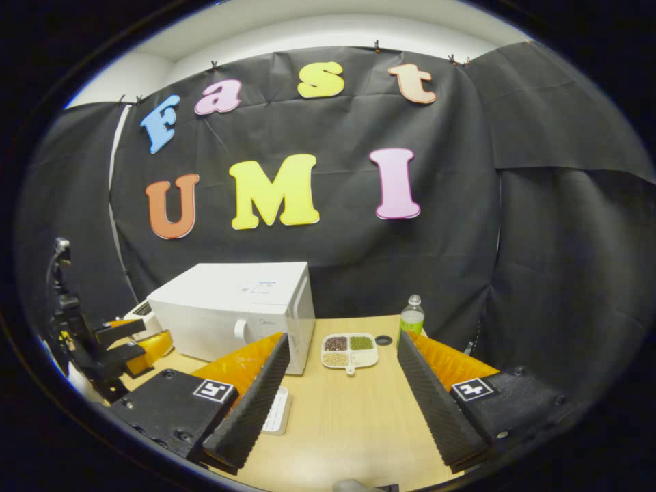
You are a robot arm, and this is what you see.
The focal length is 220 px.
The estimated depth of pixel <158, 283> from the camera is 88 cm.
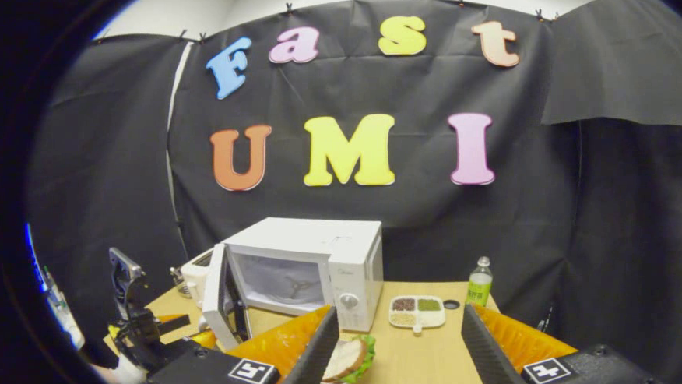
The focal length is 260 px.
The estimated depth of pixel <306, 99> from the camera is 97 cm.
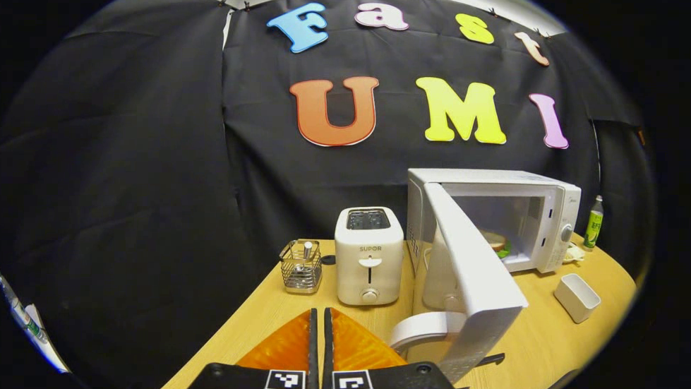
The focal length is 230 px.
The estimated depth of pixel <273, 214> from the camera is 76 cm.
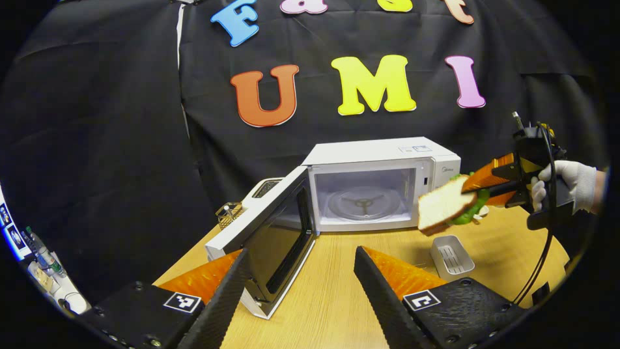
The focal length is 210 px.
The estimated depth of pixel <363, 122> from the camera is 83 cm.
